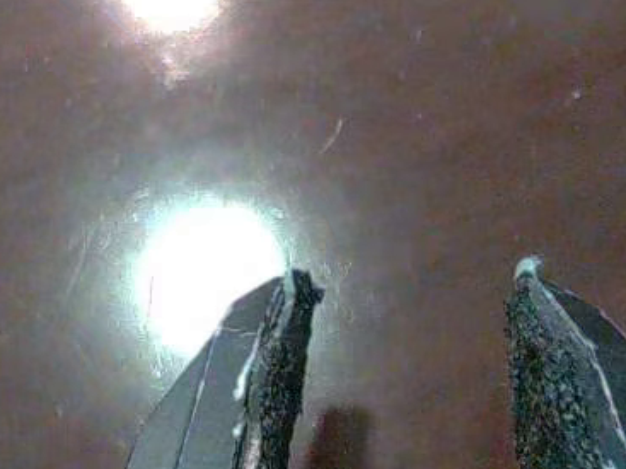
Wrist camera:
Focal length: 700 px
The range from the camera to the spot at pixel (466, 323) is thirteen centimetres.
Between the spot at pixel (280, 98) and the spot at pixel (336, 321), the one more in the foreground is the spot at pixel (336, 321).
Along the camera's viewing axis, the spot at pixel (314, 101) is sixteen centimetres out.
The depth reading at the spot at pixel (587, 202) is fourteen centimetres.
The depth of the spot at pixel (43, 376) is fourteen centimetres.
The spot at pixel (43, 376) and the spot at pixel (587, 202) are twelve centimetres apart.
